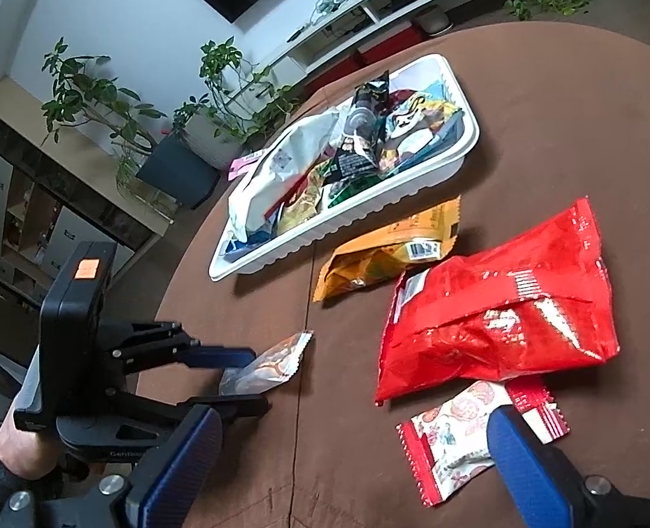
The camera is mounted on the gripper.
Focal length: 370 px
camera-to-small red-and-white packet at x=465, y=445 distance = 13.3 cm
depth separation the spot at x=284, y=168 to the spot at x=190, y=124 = 179.8 cm
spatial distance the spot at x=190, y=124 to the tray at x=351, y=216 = 224.7 cm
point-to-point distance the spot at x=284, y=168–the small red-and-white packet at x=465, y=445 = 30.6 cm
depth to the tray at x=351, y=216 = 29.2 cm
